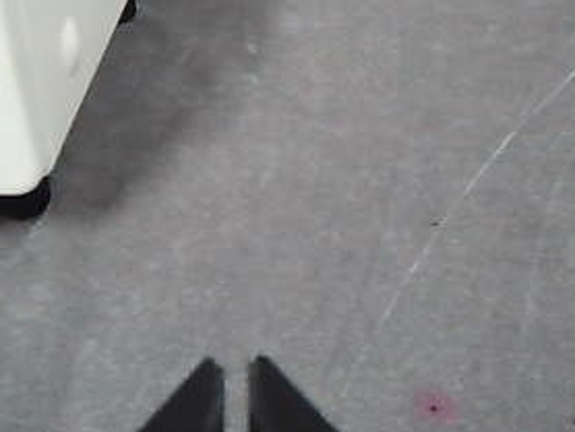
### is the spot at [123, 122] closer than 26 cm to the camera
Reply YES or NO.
NO

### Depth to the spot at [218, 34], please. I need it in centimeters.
42 cm

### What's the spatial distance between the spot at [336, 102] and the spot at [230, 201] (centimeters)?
7 cm

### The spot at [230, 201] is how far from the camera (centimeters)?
32 cm

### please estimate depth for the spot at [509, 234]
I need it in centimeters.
31 cm

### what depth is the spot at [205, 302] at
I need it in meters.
0.29 m

